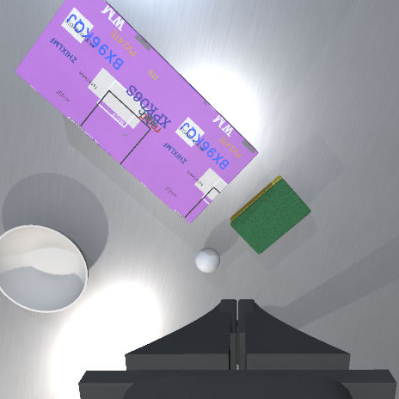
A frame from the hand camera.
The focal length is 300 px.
To center the box at [135, 105] on the gripper's axis, what sideways and vertical motion is required? Use cm. Answer in a sentence.
Answer: Aiming the tool tip at the box at [135, 105] without moving forward requires 11.3 centimeters left and 11.0 centimeters up.
Compute the lateral displacement of the sponge at [269, 215] from the center of the fingertips. Use cm. Answer in a sentence.
Answer: To be in line with the sponge at [269, 215], the fingertips should slide 4.4 centimeters right.
From the jaws, how far left or right is the ball? Use cm. Answer in a sentence.
Answer: Taken left-right from the claw, the ball is located 4.2 centimeters left.
I need the approach-axis distance from the fingertips to the ball. Use cm. Answer in a sentence.
Answer: The forward offset of the ball from the gripper's fingertips along the approach axis is 27.9 centimeters.
How far does the arm still need to advance before the fingertips are even with the box at [135, 105]? Use cm. Answer in a sentence.
Answer: Looking down the gripper's axis, the fingertips are behind the box at [135, 105] by 23.0 centimeters.
